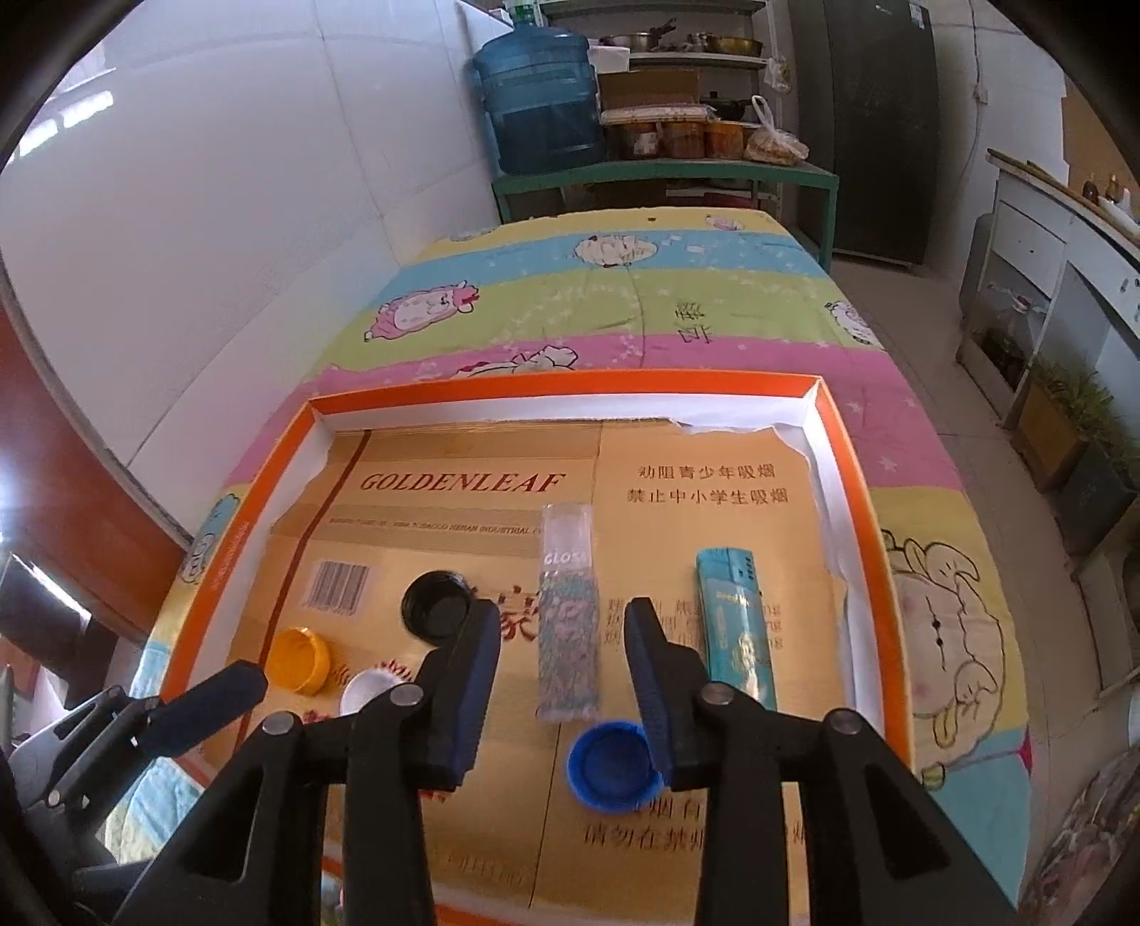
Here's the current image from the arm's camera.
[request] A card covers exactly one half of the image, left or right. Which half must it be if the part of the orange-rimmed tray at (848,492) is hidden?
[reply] right
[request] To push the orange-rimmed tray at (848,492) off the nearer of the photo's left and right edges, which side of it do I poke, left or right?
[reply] left
